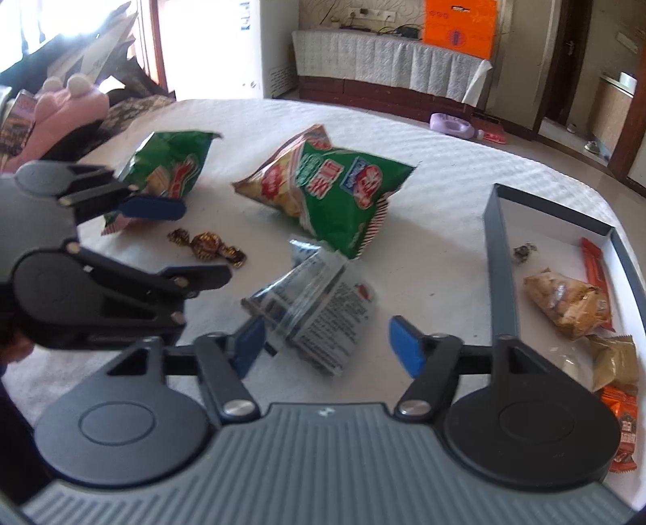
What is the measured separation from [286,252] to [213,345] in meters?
0.163

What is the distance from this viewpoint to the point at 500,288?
0.191 metres

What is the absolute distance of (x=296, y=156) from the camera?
9.36 inches

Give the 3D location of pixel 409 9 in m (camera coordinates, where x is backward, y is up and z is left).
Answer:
(-1.490, 1.610, -0.547)

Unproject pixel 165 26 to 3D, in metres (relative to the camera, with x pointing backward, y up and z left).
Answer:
(-1.484, 1.614, 1.188)

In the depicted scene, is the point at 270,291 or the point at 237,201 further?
the point at 237,201

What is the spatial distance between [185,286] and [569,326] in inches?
10.11

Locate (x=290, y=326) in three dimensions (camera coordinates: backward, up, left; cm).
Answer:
(-16.2, -4.3, 2.1)

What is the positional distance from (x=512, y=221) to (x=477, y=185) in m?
0.079

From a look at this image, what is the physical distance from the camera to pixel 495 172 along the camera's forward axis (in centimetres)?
35.4

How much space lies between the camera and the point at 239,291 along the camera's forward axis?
0.212 m

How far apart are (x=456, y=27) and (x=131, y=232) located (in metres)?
1.744

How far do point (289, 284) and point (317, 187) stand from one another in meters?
0.087

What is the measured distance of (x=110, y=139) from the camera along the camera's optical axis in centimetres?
45.1

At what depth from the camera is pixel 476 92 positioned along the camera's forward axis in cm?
137.3

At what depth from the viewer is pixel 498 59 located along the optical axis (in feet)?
4.745

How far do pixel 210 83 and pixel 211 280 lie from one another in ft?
6.891

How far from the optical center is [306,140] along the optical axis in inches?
9.51

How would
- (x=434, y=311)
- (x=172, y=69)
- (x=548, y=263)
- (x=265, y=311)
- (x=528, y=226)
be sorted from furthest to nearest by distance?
(x=172, y=69)
(x=528, y=226)
(x=548, y=263)
(x=434, y=311)
(x=265, y=311)

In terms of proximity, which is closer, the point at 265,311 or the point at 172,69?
the point at 265,311

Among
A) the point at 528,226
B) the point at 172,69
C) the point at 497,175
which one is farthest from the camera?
the point at 172,69

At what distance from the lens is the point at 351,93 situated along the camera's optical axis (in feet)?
5.625

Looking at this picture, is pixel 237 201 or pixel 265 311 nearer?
pixel 265 311
